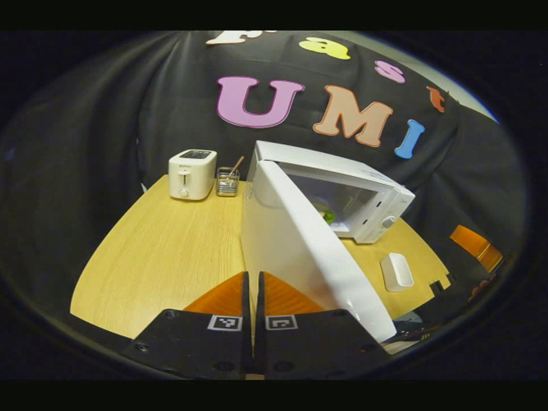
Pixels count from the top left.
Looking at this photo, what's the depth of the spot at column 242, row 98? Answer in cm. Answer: 55.3
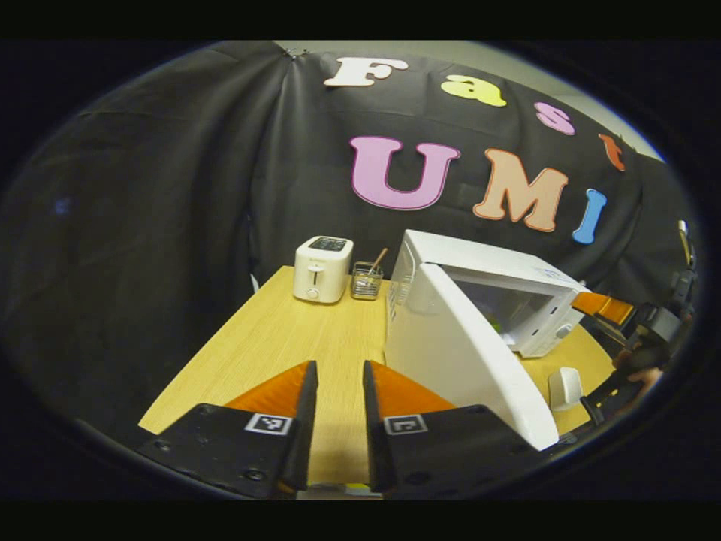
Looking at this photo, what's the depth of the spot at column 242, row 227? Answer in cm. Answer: 68.8
